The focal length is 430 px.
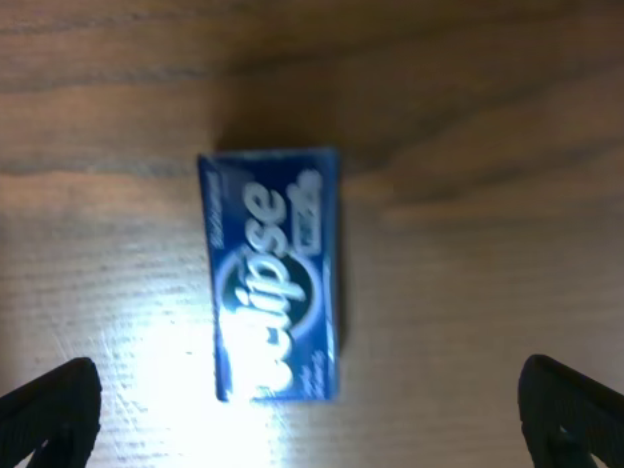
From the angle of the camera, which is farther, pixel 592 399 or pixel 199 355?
pixel 199 355

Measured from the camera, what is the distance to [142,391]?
0.512ft

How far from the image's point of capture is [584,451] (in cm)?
7.4

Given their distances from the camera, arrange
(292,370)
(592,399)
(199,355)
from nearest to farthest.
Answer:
(592,399) < (292,370) < (199,355)

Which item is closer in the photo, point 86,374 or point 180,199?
point 86,374

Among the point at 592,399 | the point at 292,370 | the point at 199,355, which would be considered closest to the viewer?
the point at 592,399

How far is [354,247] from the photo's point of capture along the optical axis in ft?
0.482

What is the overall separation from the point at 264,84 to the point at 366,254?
0.064 meters

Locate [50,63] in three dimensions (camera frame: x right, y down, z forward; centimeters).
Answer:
(-8.2, -5.3, 13.2)

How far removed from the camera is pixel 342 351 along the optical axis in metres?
0.155

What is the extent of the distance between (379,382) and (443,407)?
0.026m

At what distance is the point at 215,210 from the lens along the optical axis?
0.121 m

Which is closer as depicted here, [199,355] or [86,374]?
[86,374]

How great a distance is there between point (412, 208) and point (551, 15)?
7.2 cm

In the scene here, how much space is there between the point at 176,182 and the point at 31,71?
0.183 ft

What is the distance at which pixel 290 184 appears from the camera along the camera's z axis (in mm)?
120

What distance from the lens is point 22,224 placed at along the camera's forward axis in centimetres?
14.3

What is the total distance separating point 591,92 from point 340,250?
3.72 inches

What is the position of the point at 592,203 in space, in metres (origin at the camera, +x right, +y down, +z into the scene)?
(0.094, -0.010, 0.145)

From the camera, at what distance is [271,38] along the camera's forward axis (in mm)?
133

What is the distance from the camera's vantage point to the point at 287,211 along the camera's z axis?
4.78 inches

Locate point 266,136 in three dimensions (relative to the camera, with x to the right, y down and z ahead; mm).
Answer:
(-15, -31, 139)
